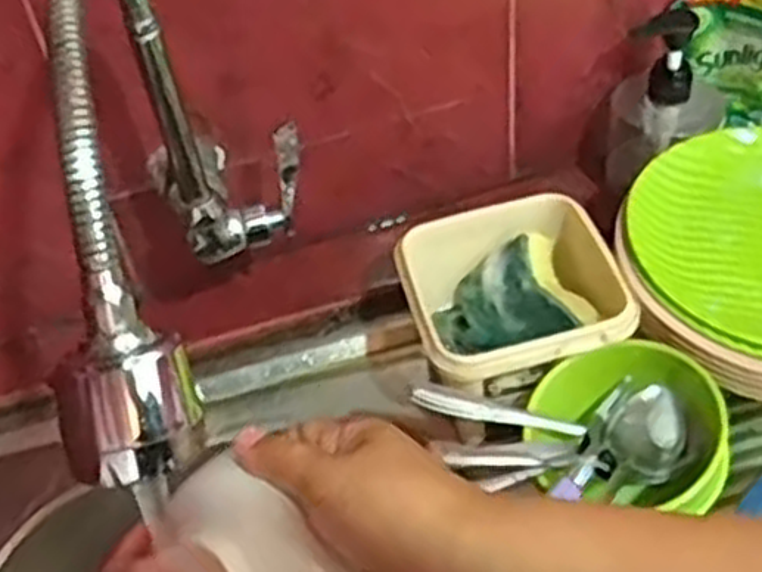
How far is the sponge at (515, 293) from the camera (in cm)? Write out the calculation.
Endpoints: (443, 345), (590, 302)
True span ≈ 10.3 cm
Span in the image = √((590 − 443)² + (345 − 302)²) = 153 px
Focal length ≈ 1010 px
Distance = focal length × true span / span in the image = 1010 × 10.3 / 153 = 68.0 cm
